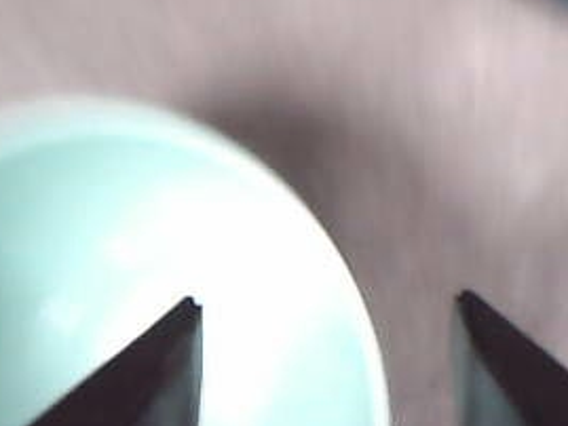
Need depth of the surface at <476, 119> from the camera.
23.1 centimeters
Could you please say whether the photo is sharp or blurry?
Quite blurry overall.
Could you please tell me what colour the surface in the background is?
The background surface is a greyish brown with a slight pinkish tint.
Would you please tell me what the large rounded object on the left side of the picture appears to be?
It appears to be a bowl or a similar shallow round dish.
